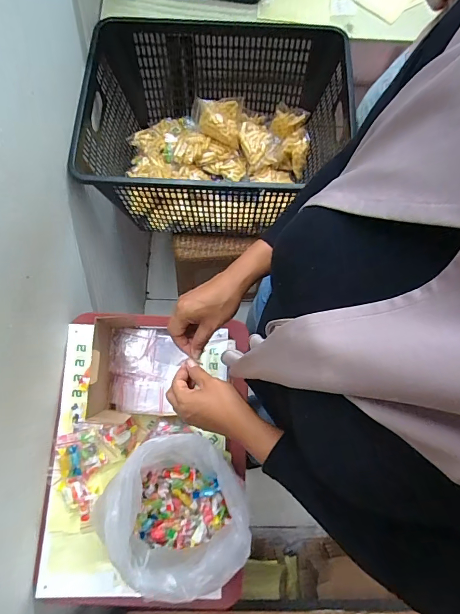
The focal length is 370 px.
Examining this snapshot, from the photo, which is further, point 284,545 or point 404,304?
point 284,545

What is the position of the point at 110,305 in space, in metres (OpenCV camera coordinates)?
(-0.422, -0.006, 1.317)

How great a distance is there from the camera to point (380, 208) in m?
0.247

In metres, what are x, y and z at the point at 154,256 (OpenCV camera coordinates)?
(-0.275, -0.186, 1.370)

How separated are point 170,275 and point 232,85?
2.258ft

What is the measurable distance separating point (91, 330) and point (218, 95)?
662mm

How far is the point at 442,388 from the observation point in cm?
18.3

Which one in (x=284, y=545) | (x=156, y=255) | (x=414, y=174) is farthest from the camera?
(x=156, y=255)

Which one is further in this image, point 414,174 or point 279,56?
point 279,56

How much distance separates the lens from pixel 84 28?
2.689 ft

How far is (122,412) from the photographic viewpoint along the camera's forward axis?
67.9cm

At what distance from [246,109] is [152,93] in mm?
240

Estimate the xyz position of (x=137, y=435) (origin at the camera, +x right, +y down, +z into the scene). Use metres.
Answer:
(-0.177, 0.245, 0.713)

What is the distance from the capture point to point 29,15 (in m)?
0.681

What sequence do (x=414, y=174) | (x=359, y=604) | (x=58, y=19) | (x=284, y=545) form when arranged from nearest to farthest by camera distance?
(x=414, y=174) → (x=58, y=19) → (x=359, y=604) → (x=284, y=545)

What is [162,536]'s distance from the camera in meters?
0.605

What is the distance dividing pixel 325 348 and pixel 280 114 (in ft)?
2.894

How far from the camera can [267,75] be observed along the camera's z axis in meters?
0.895

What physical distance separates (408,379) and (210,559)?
0.483 m

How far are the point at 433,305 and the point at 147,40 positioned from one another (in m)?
0.908

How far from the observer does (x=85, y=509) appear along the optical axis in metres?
0.682

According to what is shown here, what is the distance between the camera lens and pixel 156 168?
37.22 inches

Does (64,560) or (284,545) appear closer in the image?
(64,560)
